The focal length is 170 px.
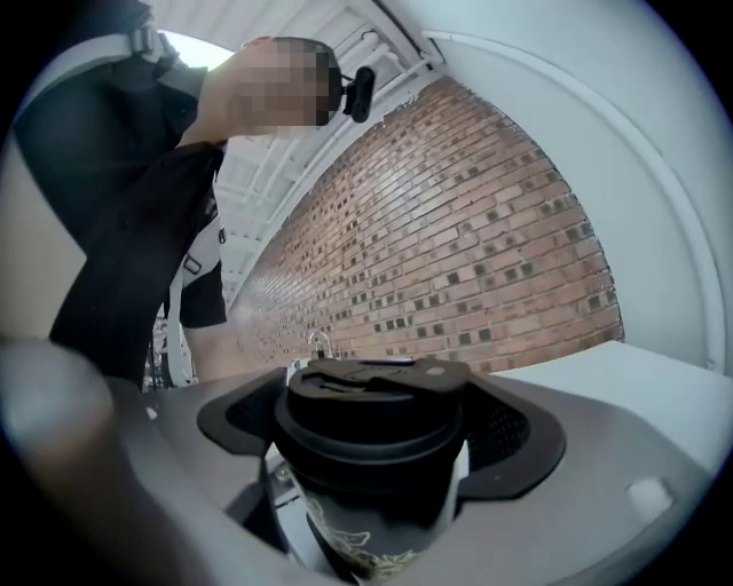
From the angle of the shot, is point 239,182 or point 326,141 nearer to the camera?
point 326,141

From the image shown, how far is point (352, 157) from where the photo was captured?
114.8 cm

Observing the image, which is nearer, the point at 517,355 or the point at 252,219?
the point at 517,355

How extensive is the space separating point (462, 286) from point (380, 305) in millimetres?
394

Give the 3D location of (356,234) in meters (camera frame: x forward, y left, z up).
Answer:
(1.020, 0.086, 0.336)

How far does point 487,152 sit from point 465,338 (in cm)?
78.5

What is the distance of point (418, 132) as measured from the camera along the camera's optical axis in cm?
77.6

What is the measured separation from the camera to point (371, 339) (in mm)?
882

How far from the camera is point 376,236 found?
917mm

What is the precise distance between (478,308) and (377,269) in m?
0.51

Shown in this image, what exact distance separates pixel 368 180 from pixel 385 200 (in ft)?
0.83

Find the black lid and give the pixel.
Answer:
[373,418]

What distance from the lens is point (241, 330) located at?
3249 mm

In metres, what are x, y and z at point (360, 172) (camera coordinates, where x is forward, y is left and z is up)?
(1.064, 0.075, 0.809)

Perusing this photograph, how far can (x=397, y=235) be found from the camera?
0.83 metres

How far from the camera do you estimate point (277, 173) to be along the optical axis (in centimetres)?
142.7

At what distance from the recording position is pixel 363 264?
0.96m

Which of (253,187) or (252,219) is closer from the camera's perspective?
(253,187)
